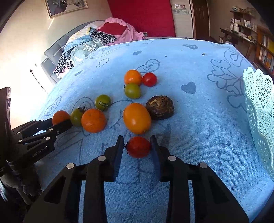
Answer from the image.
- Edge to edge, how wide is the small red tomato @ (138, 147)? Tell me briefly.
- The small red tomato @ (138, 147): about 2.7 cm.
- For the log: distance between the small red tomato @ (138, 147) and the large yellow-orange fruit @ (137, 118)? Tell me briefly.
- roughly 3.5 cm
